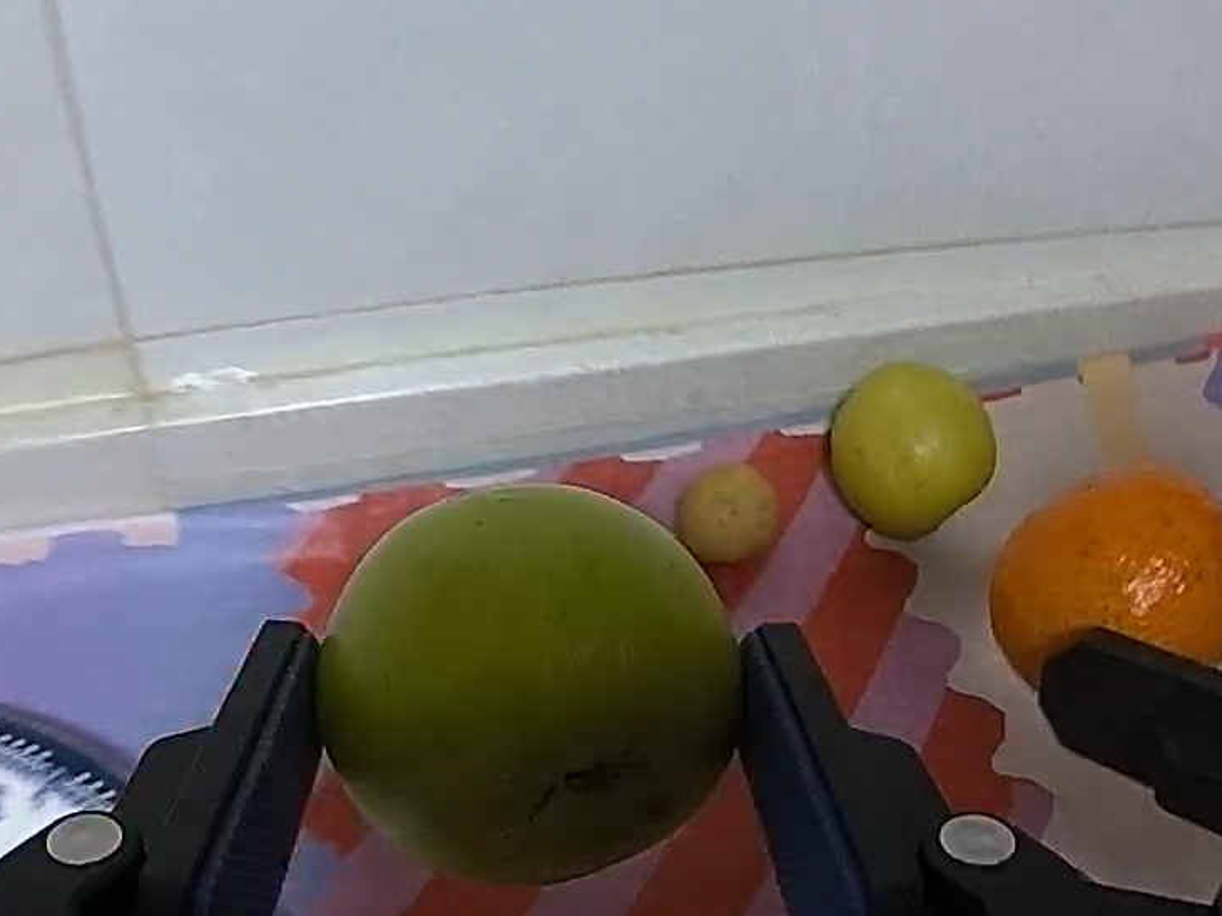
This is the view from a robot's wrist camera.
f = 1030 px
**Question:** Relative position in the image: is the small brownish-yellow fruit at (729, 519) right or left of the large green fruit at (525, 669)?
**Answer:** right

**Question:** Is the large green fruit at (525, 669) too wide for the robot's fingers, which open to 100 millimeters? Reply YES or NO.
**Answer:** NO

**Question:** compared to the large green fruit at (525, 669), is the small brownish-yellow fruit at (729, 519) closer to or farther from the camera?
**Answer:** farther

